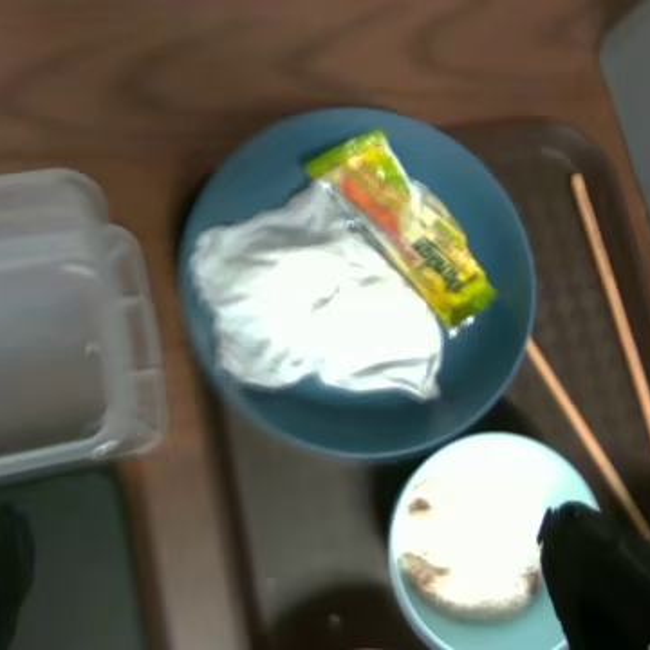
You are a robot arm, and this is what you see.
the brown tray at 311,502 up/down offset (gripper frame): 7 inches down.
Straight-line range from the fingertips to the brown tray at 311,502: 11 inches.
